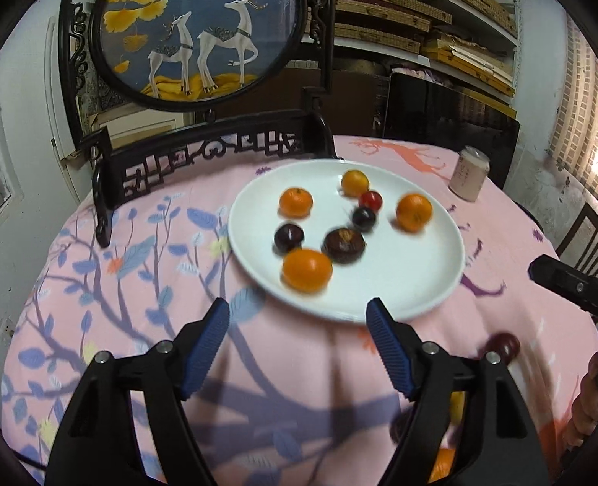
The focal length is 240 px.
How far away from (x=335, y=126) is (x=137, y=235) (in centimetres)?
99.0

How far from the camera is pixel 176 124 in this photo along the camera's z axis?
0.861m

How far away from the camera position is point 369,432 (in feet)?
0.389

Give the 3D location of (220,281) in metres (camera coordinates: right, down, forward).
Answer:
(-0.071, 0.036, 0.205)

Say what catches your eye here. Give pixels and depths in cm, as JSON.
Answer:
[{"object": "small tangerine", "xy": [295, 201], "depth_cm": 25.6}, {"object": "drink can", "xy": [469, 172], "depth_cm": 32.1}, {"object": "brown chestnut", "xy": [344, 245], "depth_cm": 21.4}, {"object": "white plate", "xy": [431, 298], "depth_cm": 17.0}, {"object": "orange", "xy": [307, 270], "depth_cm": 18.0}]

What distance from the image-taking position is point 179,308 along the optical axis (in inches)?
7.16

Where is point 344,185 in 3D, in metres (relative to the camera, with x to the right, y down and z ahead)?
(0.061, -0.075, 0.301)

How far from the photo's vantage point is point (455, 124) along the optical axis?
91.1 cm

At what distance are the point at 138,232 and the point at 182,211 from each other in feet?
0.218

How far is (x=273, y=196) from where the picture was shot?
0.288 meters

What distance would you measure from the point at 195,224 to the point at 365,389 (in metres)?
0.243

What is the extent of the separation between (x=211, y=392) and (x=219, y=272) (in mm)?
111

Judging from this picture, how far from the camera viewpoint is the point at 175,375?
62 mm

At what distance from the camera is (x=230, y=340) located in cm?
16.7

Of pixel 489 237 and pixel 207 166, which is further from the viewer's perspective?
pixel 207 166

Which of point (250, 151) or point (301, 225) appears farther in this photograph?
point (250, 151)

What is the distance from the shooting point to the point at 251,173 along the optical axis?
13.89 inches

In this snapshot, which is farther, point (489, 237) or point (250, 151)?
point (250, 151)
